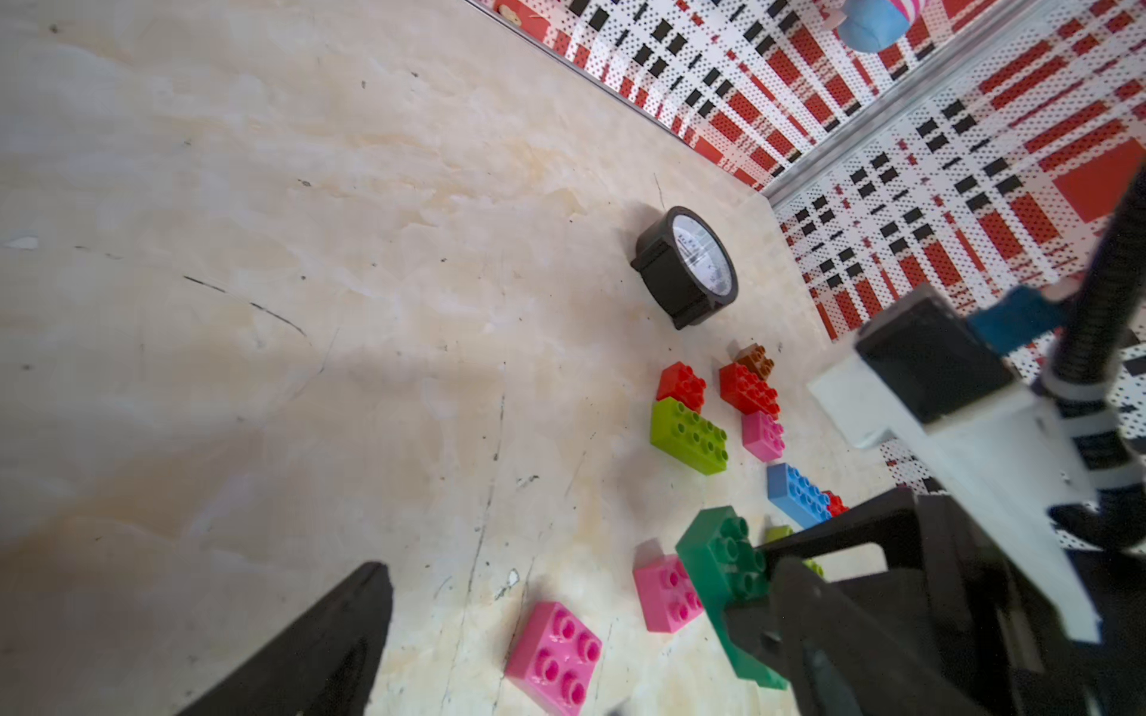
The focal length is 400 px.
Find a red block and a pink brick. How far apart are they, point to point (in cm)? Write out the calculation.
Red block: pixel (682, 386), depth ≈ 31.4 cm
Pink brick: pixel (555, 657), depth ≈ 17.5 cm
Gap in the image plane ≈ 13.5 cm
Depth gap = 31.4 - 17.5 = 13.9 cm
Total distance = √(gap in the image plane² + depth gap²) = √(13.5² + 13.9²) = 19.4 cm
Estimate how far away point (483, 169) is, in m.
0.304
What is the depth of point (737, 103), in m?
0.630
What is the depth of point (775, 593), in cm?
9.5
